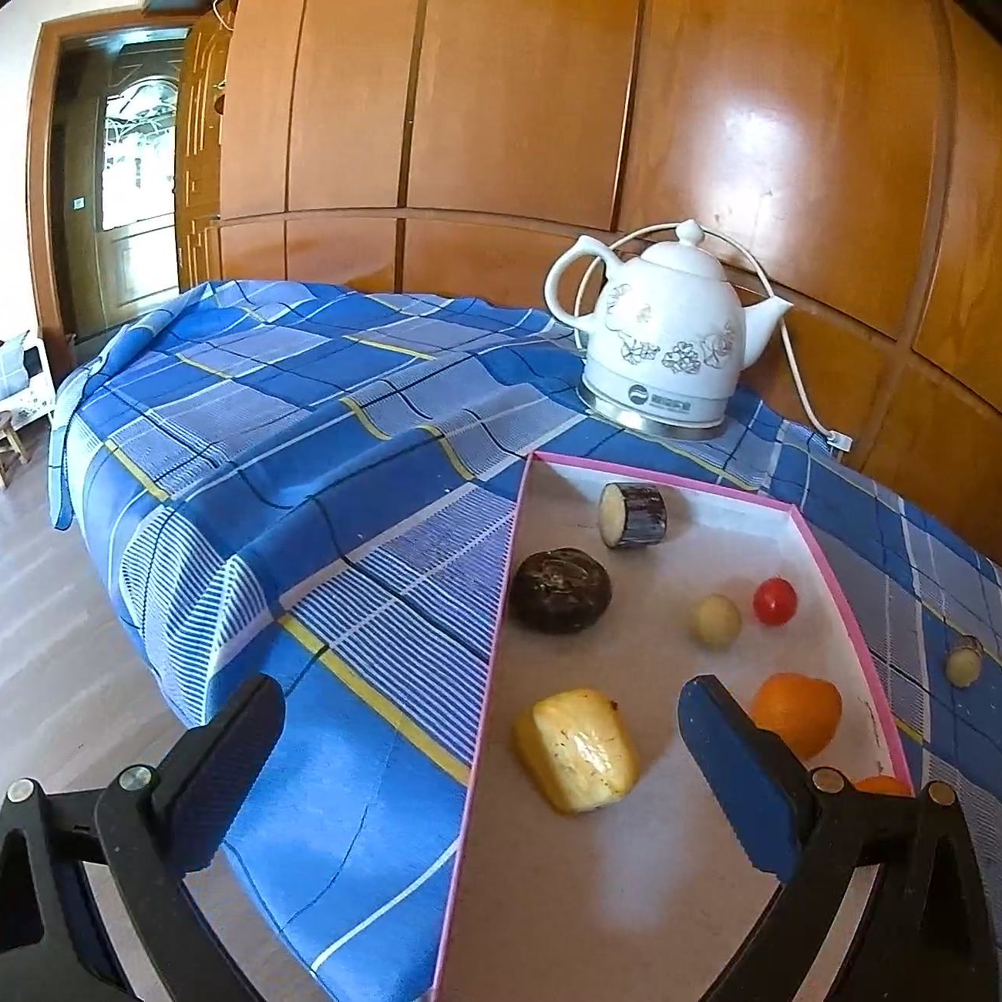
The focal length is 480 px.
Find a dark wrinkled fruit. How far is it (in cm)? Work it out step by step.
Location: (559, 590)
Endpoints: (509, 590), (611, 590)
Span in the image = 611 - 509 = 102 px
True span ≈ 4.5 cm
Depth = focal length * true span / span in the image = 480 * 4.5 / 102 = 21.2 cm
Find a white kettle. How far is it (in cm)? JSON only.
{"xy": [670, 332], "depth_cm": 33.9}
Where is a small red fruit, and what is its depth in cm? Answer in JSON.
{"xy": [773, 596], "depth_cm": 21.2}
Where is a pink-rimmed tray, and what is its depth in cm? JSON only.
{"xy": [631, 899], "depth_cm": 11.9}
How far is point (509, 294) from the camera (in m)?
0.639
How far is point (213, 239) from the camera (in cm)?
100.4
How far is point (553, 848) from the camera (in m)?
0.135
